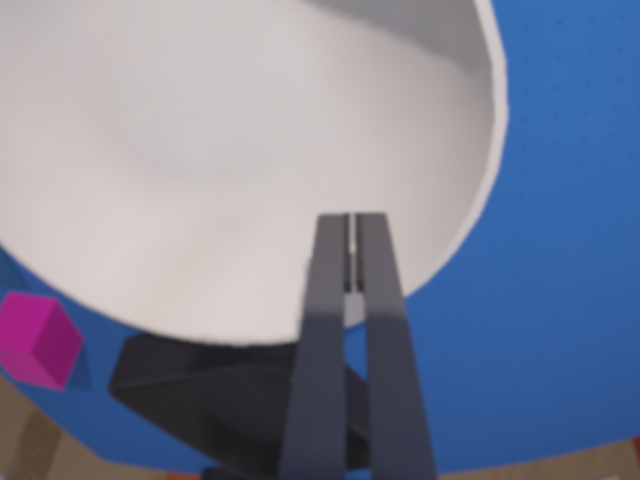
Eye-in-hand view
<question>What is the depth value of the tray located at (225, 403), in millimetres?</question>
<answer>About 309 mm</answer>
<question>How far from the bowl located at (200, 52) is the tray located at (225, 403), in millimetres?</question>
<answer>About 236 mm</answer>
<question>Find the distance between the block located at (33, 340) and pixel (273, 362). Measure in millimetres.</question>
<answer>About 133 mm</answer>
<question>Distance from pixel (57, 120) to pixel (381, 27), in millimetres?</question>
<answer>About 121 mm</answer>
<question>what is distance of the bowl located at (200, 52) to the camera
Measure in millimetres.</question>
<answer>About 142 mm</answer>
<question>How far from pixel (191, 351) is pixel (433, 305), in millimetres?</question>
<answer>About 117 mm</answer>
